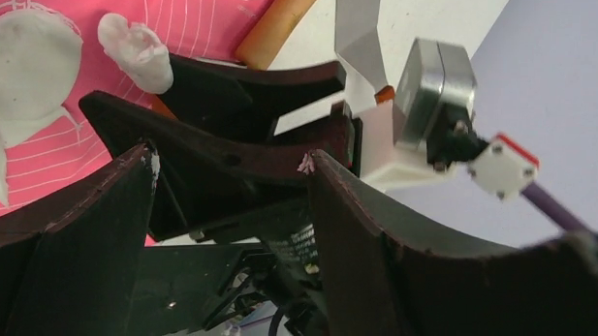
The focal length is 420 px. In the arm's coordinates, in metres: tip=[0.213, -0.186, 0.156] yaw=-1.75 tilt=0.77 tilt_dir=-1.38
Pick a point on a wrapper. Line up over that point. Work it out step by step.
Wrapper: pixel (21, 75)
Where the gripper would land: (66, 26)
Error right in the image ≈ -0.031 m
Error up in the image ≈ -0.019 m
Image right, in the arm's axes = (cos(yaw), sin(yaw)) = (cos(-1.75), sin(-1.75)) = (-0.178, -0.984)
Image up, in the arm's axes = (-sin(yaw), cos(yaw)) = (0.984, -0.178)
Move = error right · image right + error up · image up = -0.031 · (-0.178, -0.984) + (-0.019) · (0.984, -0.178) = (-0.013, 0.034) m
Goal = tip + move = (0.213, -0.186) + (-0.013, 0.034) = (0.200, -0.152) m
Length of the move = √((-0.013)² + 0.034²) = 0.036 m
Already lined up (within 0.02 m)? 0.036 ≥ 0.02, so no
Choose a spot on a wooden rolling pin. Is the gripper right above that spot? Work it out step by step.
Wooden rolling pin: pixel (287, 7)
Where the gripper would land: (66, 26)
Error right in the image ≈ 0.160 m
Error up in the image ≈ -0.027 m (measured in the arm's xy plane; from this camera angle, the point appears above the landing spot)
Image right, in the arm's axes = (cos(yaw), sin(yaw)) = (cos(-1.75), sin(-1.75)) = (-0.178, -0.984)
Image up, in the arm's axes = (-sin(yaw), cos(yaw)) = (0.984, -0.178)
Move = error right · image right + error up · image up = 0.160 · (-0.178, -0.984) + (-0.027) · (0.984, -0.178) = (-0.055, -0.153) m
Goal = tip + move = (0.213, -0.186) + (-0.055, -0.153) = (0.158, -0.339) m
Length of the move = √((-0.055)² + (-0.153)²) = 0.163 m
Lined up (within 0.02 m)? 0.163 ≥ 0.02, so no
